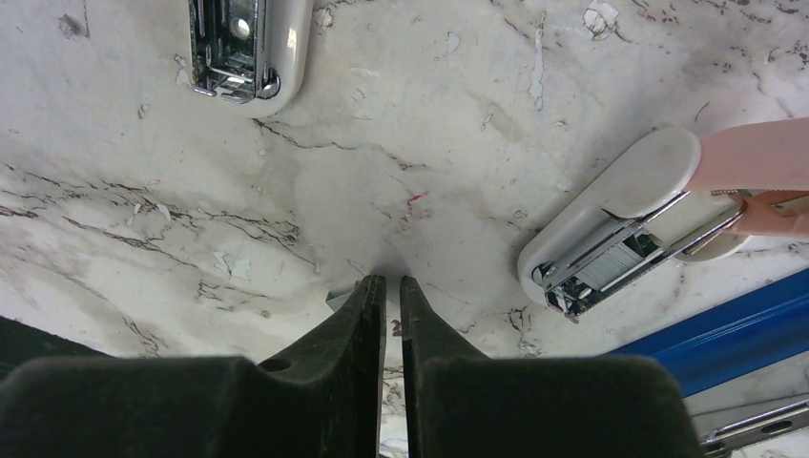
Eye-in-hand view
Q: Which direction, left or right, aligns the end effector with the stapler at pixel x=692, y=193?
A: right
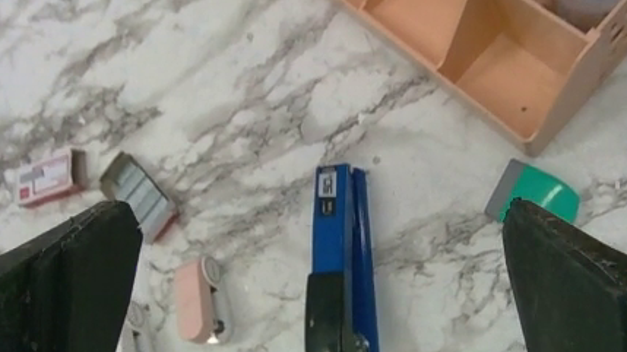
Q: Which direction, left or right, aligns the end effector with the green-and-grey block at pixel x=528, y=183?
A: right
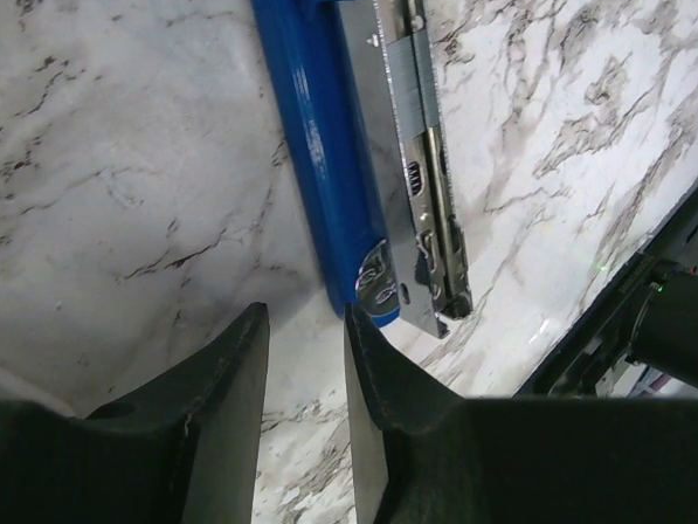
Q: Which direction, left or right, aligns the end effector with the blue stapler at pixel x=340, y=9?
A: right
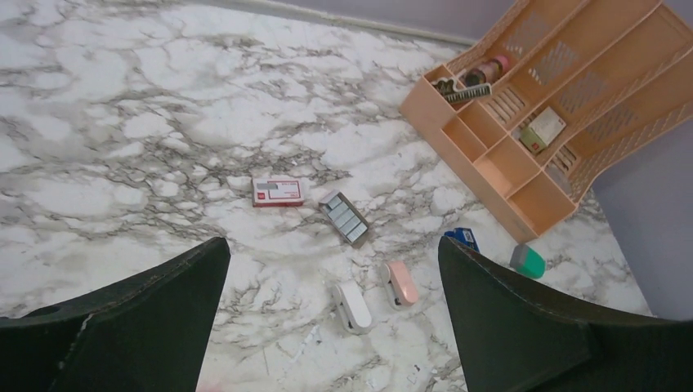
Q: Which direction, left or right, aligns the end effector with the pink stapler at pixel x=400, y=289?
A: right
